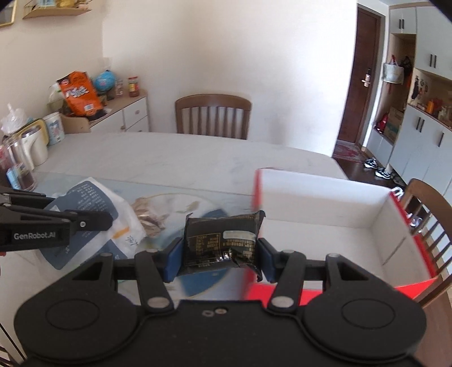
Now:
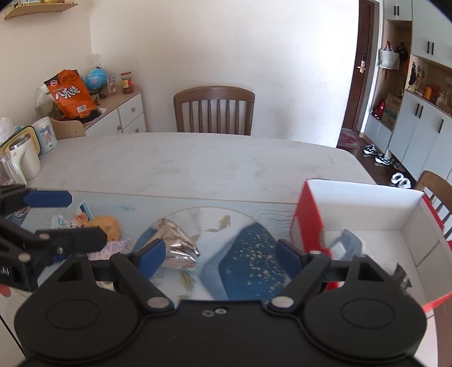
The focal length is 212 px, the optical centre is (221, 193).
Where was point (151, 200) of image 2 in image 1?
[136, 186]
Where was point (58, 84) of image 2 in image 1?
[69, 84]
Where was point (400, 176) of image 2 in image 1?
[399, 189]
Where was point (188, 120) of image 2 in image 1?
[188, 125]
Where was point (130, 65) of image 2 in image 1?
[138, 71]
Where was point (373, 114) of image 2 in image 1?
[376, 128]
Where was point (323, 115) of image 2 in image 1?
[319, 125]
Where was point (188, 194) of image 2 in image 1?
[167, 182]
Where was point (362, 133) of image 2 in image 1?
[364, 147]
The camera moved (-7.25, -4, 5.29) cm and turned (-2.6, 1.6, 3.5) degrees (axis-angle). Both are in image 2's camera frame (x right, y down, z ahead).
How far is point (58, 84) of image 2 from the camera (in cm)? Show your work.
In image 1: (69, 84)
Lens distortion: too large to triangulate
Estimated depth ≈ 54.4 cm
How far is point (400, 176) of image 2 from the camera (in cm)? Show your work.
In image 1: (399, 189)
Lens distortion: too large to triangulate
Estimated depth ≈ 164.0 cm
